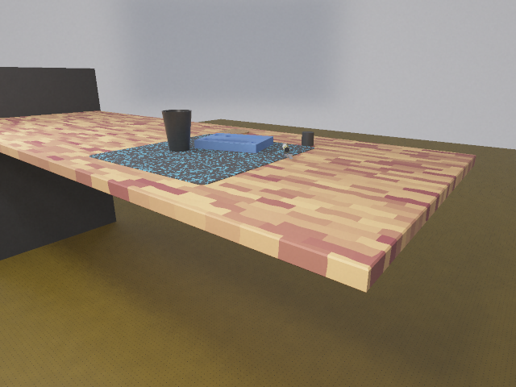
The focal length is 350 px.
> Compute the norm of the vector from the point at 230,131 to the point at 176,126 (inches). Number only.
13.4
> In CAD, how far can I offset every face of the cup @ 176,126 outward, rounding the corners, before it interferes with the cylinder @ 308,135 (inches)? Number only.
11.5
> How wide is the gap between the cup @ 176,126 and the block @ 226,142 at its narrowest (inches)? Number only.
0.5
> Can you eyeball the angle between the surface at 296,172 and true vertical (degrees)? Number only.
90
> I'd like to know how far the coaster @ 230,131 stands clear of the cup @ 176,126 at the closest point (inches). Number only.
9.7
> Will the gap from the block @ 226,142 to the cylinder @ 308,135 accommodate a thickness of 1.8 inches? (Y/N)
Y
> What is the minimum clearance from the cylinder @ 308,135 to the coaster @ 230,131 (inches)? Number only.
10.0
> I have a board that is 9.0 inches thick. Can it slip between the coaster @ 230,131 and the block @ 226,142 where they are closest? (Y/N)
N
